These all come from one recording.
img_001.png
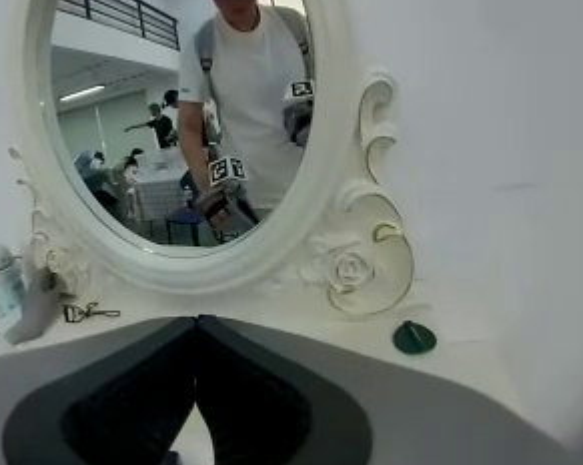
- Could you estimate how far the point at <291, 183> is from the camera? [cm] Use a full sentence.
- The camera's distance to the point at <291, 183> comes out to 40.1 centimetres.
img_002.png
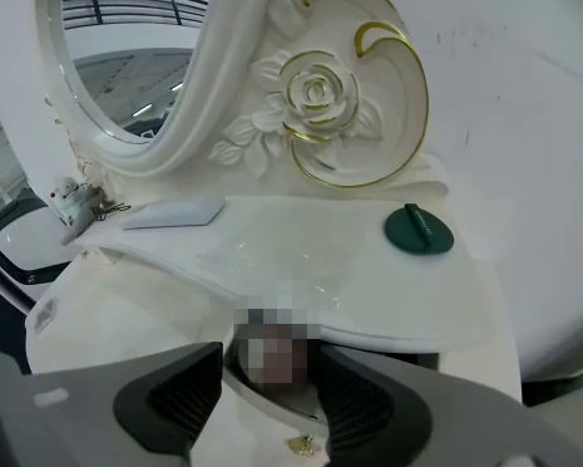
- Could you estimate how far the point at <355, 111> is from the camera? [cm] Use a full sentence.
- Measured from the camera, the point at <355, 111> is 12.8 centimetres away.
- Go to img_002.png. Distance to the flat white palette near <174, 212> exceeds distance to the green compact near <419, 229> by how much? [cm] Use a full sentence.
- The camera's distance to the flat white palette near <174, 212> is greater than its distance to the green compact near <419, 229> by 6.5 centimetres.
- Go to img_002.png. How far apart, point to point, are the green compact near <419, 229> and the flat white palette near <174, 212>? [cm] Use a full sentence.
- The straight-line distance between the green compact near <419, 229> and the flat white palette near <174, 212> is 24.6 centimetres.
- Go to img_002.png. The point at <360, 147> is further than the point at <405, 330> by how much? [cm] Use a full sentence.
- The point at <360, 147> sits deeper in the scene than the point at <405, 330>, by 6.2 centimetres.
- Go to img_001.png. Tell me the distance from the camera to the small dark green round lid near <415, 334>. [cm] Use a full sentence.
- The camera's distance to the small dark green round lid near <415, 334> comes out to 41.1 centimetres.
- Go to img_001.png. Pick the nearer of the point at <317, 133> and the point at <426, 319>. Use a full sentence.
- Of the point at <317, 133> and the point at <426, 319>, nearest the camera position is the point at <317, 133>.
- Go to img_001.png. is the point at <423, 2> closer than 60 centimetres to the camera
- yes
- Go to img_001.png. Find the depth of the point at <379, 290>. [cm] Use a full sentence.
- The depth of the point at <379, 290> is 42.9 centimetres.
